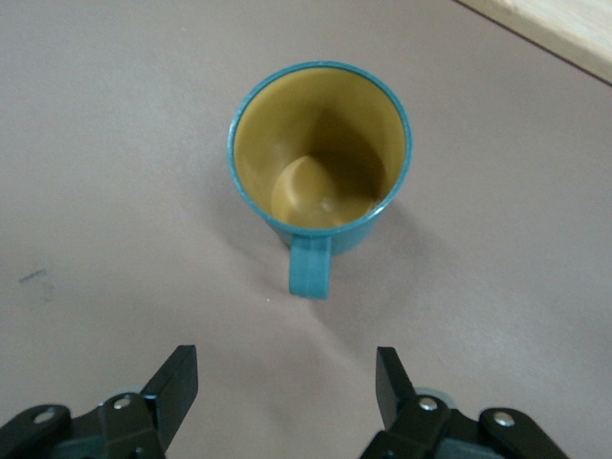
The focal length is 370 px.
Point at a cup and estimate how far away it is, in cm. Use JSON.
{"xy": [319, 141], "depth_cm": 24.6}
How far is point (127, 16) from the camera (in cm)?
30.2
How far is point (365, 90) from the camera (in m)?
0.177
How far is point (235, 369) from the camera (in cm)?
23.8
